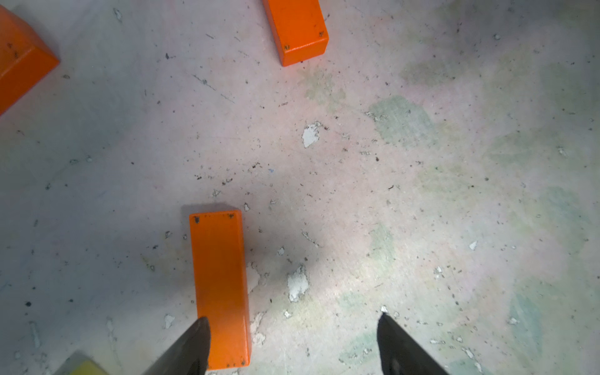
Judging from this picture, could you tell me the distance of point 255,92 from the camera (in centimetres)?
13.2

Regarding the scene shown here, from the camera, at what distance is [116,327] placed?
13.3 cm

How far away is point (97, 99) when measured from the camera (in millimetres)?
126

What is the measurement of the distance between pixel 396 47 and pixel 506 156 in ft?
0.34

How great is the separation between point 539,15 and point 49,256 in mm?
351

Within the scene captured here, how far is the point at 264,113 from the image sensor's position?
0.437 ft

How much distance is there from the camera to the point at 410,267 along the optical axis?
0.475 feet

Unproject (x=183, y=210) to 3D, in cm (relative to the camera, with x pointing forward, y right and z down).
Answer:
(13.3, -6.9, 0.6)

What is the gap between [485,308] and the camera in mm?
150

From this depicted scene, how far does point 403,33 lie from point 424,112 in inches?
1.95

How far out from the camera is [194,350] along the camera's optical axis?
78 millimetres

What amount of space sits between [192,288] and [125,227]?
5.5 cm

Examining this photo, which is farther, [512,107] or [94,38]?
[512,107]

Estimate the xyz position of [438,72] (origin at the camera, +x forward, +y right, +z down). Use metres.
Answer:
(0.141, 0.098, -0.080)

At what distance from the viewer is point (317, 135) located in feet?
0.45

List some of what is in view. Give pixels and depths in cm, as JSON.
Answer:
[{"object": "orange block", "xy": [221, 285], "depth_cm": 11.7}]
